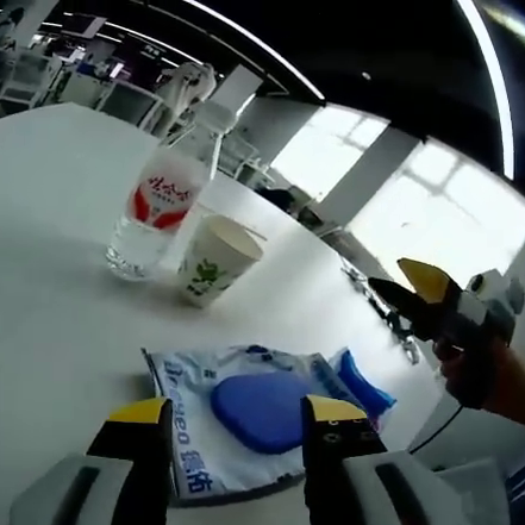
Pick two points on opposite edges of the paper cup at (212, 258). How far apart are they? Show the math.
Real span ≈ 5.8 cm
Edge pixels: (192, 238), (234, 280)
Span in pixels = √((234 - 192)² + (280 - 238)²) = 59 px
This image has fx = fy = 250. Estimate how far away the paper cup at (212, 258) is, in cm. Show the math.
Depth = focal length · real span / span in pixels = 250 · 5.8 / 59 = 24.6 cm
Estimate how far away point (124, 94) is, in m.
1.452
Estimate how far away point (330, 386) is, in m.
0.250
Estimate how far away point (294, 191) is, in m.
2.832
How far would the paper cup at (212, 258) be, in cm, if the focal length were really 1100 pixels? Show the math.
Depth = focal length · real span / span in pixels = 1100 · 5.8 / 59 = 108.1 cm
